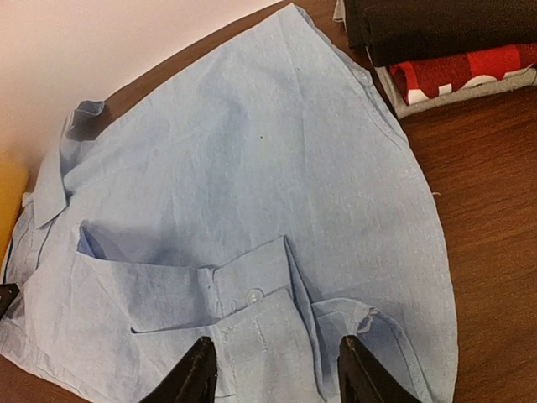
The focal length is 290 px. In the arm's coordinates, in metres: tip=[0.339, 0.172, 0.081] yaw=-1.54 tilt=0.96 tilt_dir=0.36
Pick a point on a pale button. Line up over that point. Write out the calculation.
Pale button: at (252, 294)
Where the gripper would land: (321, 345)
Gap right in the picture ≈ -0.042 m
Gap up in the picture ≈ 0.031 m
Picture right, in the arm's axes = (cos(yaw), sin(yaw)) = (cos(-1.54), sin(-1.54)) = (0.031, -1.000)
Picture up, in the arm's axes = (-sin(yaw), cos(yaw)) = (1.000, 0.031)
Move = gap right × picture right + gap up × picture up = -0.042 × (0.031, -1.000) + 0.031 × (1.000, 0.031) = (0.030, 0.043) m
New position = tip + move = (0.339, 0.172) + (0.030, 0.043) = (0.369, 0.215) m
Length of the move = √(0.030² + 0.043²) = 0.052 m
Lined up to begin with (within 0.02 m)? 0.052 ≥ 0.02, so no
